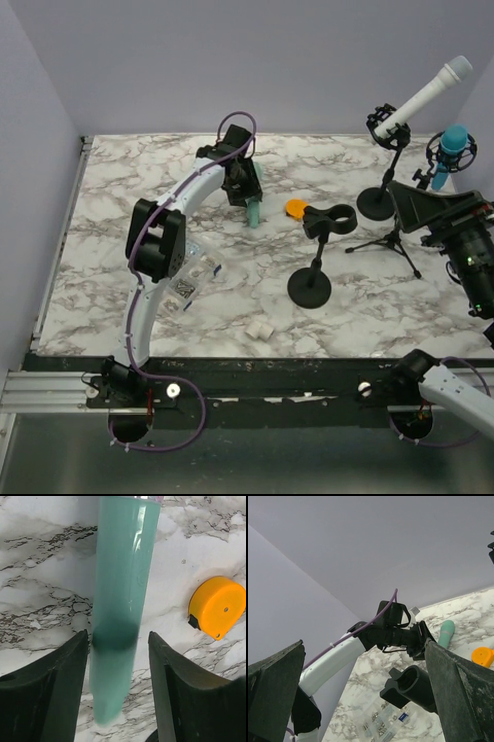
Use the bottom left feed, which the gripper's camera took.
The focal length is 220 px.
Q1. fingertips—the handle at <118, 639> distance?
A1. approx. 13 mm

